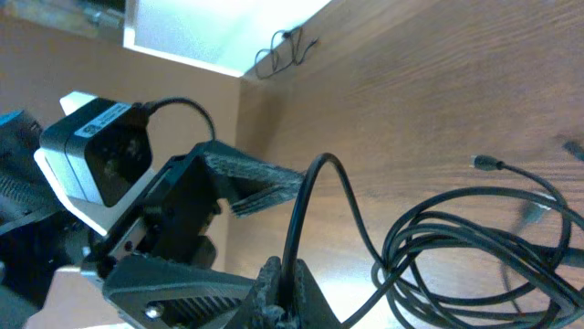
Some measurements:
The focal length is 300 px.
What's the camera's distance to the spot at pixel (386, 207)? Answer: about 44.8 cm
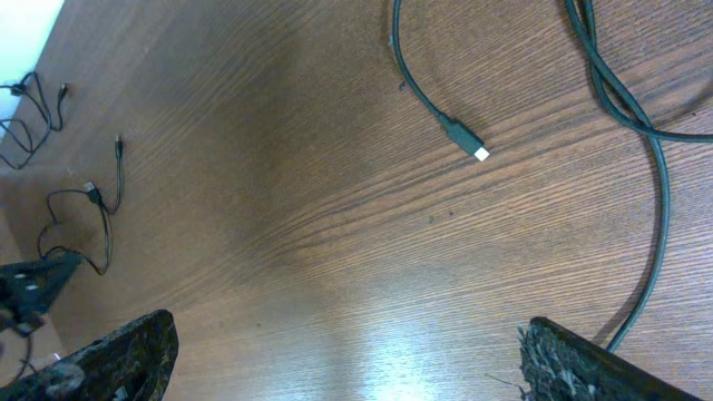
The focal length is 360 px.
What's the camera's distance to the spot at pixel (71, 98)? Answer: about 50.4 cm
